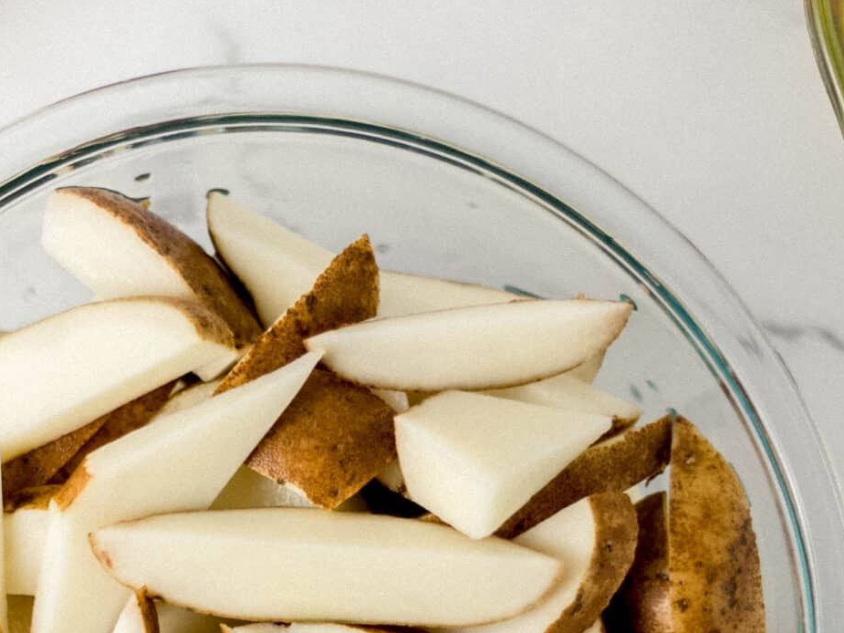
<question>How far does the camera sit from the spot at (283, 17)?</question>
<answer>52.5 centimeters.</answer>
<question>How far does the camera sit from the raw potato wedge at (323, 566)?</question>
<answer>42.2 centimeters.</answer>
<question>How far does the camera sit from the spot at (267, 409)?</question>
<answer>41.9 centimeters.</answer>
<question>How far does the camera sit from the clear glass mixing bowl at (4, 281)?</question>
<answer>50.8 centimeters.</answer>
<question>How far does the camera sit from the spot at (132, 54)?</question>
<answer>52.5 centimeters.</answer>
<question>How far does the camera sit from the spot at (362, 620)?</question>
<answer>42.6 centimeters.</answer>
